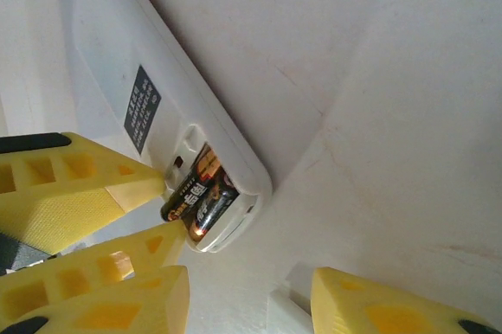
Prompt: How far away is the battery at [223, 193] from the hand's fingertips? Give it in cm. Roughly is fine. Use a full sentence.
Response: The straight-line distance between the gripper tips and the battery at [223, 193] is 3 centimetres.

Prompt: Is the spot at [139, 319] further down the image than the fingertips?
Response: Yes.

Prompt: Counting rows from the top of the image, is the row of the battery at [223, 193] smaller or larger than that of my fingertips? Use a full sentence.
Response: The row number is smaller for the battery at [223, 193].

